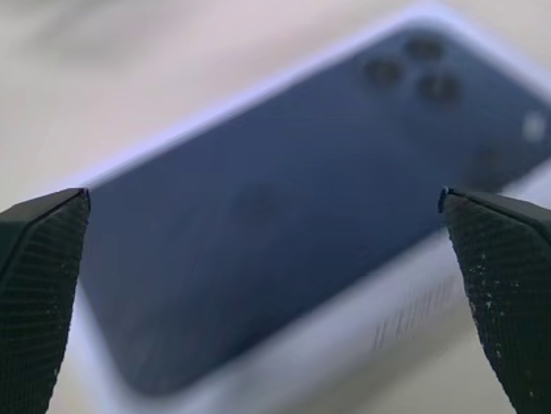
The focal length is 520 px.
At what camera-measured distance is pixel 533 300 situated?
79 millimetres

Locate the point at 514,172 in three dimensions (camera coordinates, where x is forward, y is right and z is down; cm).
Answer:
(14.3, 6.3, -0.9)

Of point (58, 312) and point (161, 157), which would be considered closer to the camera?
point (58, 312)

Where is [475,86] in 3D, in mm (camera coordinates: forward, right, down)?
(161, 60, -37)

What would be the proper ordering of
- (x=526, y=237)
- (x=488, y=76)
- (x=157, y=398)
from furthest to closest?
(x=488, y=76) → (x=157, y=398) → (x=526, y=237)

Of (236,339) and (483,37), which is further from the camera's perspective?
(483,37)

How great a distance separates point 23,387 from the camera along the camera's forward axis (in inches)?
2.68

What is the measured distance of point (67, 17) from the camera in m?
0.236

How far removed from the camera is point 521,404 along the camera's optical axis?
0.081m

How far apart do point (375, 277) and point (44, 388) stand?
0.256 feet

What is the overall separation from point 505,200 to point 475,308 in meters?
0.020

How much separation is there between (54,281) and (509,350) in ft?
0.235

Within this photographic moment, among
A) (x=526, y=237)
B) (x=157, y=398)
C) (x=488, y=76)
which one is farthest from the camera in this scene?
(x=488, y=76)

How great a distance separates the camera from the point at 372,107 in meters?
0.159

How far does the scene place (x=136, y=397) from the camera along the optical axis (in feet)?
0.385

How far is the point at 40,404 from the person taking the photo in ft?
0.245

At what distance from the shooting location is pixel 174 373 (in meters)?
0.120

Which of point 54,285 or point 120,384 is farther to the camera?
point 120,384

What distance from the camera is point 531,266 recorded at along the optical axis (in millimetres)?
79

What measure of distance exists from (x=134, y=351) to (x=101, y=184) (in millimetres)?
53

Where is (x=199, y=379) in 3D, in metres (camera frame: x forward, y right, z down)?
(0.119, -0.018, 0.039)

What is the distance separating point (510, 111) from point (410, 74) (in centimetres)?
3.1

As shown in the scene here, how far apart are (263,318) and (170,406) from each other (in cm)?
2.9
